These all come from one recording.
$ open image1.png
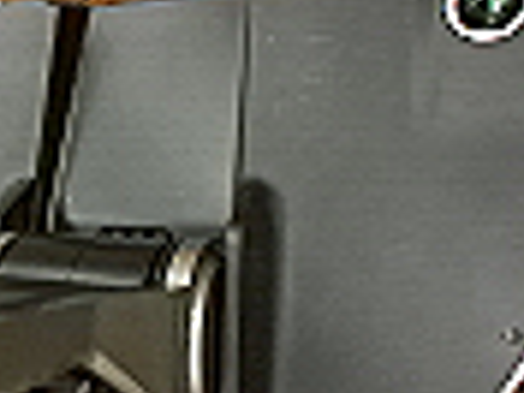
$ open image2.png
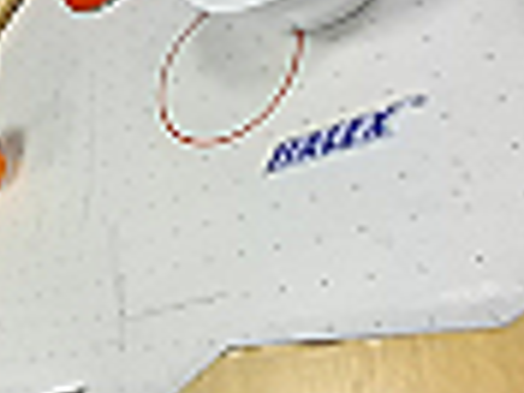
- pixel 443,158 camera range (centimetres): 28
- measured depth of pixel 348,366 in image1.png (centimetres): 39
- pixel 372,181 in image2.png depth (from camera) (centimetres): 29
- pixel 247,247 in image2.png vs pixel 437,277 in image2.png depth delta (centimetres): 6
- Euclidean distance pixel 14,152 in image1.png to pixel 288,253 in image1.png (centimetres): 27
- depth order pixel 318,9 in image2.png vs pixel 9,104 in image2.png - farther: pixel 9,104 in image2.png
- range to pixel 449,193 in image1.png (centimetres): 41
